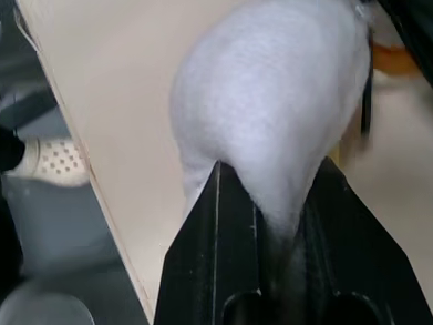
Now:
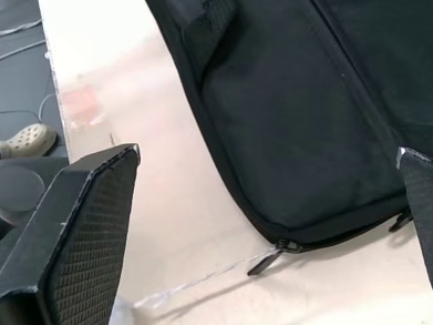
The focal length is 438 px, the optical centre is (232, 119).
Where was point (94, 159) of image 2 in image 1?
on the gripper
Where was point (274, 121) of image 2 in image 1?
out of view
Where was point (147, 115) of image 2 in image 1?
out of view
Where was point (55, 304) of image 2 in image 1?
on the gripper
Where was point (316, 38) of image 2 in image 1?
out of view
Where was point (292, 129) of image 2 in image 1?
out of view
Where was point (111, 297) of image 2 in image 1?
on the gripper
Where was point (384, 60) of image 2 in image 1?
out of view
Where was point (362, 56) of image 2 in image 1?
out of view
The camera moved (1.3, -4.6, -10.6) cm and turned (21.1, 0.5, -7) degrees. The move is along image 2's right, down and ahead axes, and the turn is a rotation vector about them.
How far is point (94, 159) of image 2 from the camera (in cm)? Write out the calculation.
In image 1: it moves with the camera, so can't triangulate
Depth by eye ≈ 8.8 cm
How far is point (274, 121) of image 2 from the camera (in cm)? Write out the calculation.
In image 1: out of view, so can't triangulate
Depth by eye ≈ 25.6 cm
